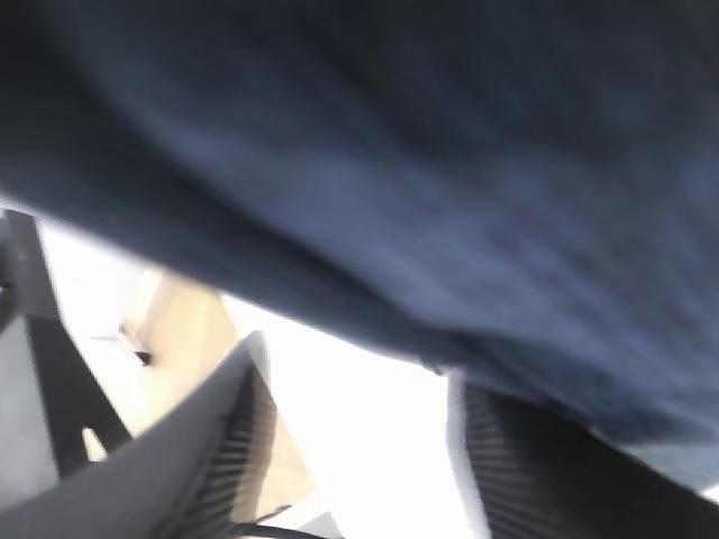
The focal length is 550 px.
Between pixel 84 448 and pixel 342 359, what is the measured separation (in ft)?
0.705

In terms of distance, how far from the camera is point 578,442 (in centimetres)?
7.6

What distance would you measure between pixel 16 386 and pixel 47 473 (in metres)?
0.065

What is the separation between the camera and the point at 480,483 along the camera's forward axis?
0.316ft

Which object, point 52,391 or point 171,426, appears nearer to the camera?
point 171,426

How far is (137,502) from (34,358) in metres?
0.348

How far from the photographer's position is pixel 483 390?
93 millimetres

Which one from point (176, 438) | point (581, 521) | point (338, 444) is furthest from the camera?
point (338, 444)

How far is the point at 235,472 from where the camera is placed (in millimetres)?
91

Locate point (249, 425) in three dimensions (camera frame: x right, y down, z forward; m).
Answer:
(-0.020, 0.031, 0.099)

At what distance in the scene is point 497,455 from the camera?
0.278 ft

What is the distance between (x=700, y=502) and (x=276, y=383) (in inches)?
8.54

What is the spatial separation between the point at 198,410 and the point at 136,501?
0.024m

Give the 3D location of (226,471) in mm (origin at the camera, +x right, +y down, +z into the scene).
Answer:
(-21, 34, 86)

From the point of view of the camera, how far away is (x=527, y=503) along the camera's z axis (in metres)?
0.069

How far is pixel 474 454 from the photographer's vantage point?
0.324ft

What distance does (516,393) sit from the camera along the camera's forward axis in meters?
0.090

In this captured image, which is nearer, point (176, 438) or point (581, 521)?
point (581, 521)

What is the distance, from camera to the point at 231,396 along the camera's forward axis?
0.090 meters

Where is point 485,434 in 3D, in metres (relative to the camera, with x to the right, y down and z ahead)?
(0.020, 0.030, 0.091)

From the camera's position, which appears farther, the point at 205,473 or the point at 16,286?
the point at 16,286

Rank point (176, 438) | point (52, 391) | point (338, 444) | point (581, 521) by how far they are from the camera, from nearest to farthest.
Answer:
point (581, 521), point (176, 438), point (338, 444), point (52, 391)

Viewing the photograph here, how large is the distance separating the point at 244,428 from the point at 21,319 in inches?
13.31
